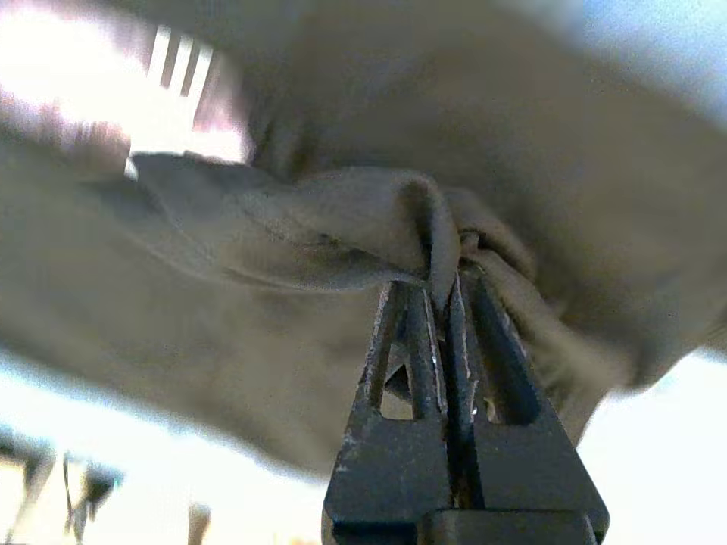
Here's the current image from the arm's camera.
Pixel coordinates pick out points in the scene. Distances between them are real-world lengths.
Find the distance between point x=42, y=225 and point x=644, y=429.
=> around 30.4 centimeters
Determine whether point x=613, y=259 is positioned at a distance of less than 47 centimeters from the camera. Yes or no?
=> yes
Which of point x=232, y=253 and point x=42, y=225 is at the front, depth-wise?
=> point x=232, y=253
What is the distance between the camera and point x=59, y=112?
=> around 18.6 centimeters
